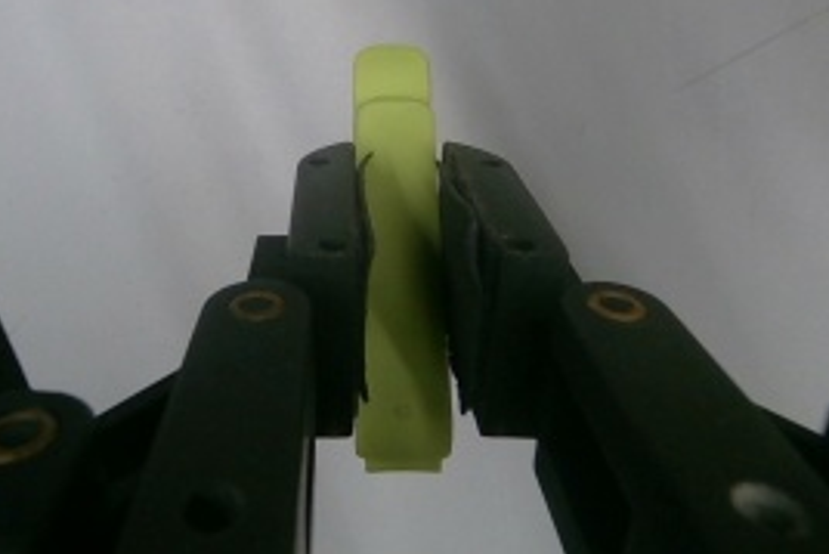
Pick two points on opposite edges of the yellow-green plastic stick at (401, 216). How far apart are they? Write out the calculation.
Real size ≈ 7.2 cm
Opposite edges: (399, 47), (404, 468)
Size in pixels = √((404 − 399)² + (468 − 47)²) = 421 px
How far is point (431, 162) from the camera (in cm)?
10.9
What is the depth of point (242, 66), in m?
0.207
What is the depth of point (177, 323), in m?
0.202
